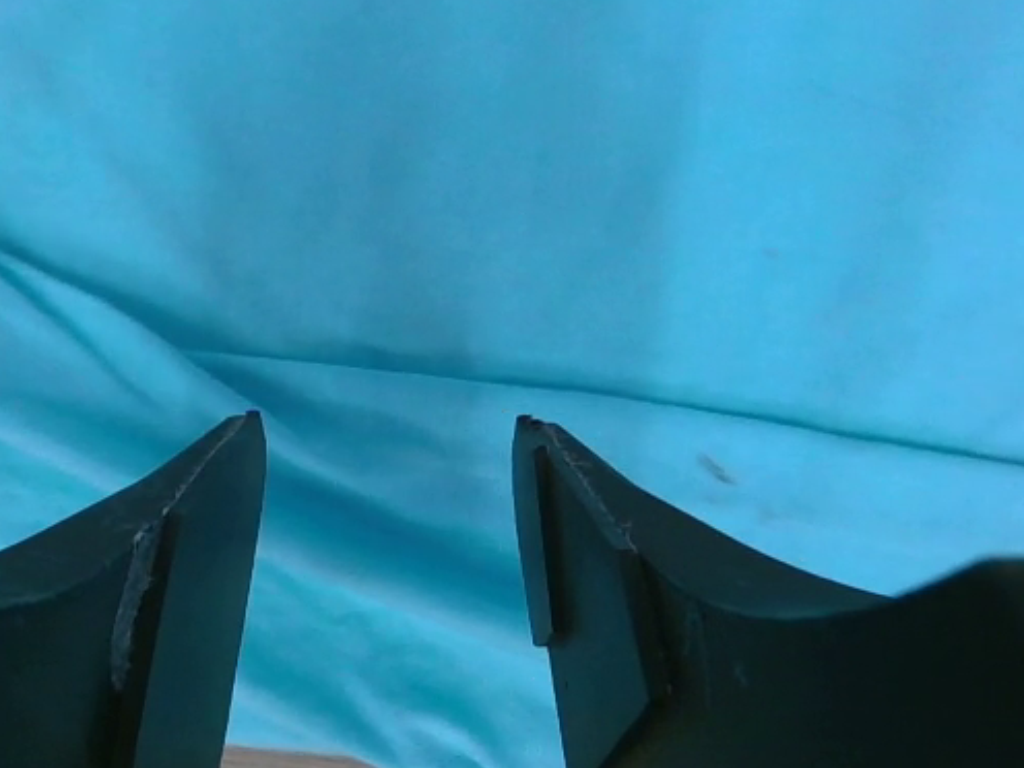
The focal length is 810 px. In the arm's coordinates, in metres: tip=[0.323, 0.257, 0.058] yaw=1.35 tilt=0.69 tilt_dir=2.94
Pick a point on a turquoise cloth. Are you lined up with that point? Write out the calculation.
Turquoise cloth: pixel (395, 151)
Spot straight below the gripper: (397, 392)
Error right in the picture ~ -0.001 m
Error up in the picture ~ 0.054 m
Picture right, in the arm's axes = (cos(yaw), sin(yaw)) = (cos(1.35), sin(1.35)) = (0.219, 0.976)
Picture up, in the arm's axes = (-sin(yaw), cos(yaw)) = (-0.976, 0.219)
Move = error right * picture right + error up * picture up = -0.001 * (0.219, 0.976) + 0.054 * (-0.976, 0.219) = (-0.053, 0.011) m
New position = tip + move = (0.323, 0.257) + (-0.053, 0.011) = (0.270, 0.268) m
Distance to move = sqrt((-0.053)**2 + 0.011**2) = 0.054 m
Lined up (within 0.02 m)? 0.054 >= 0.02, so no
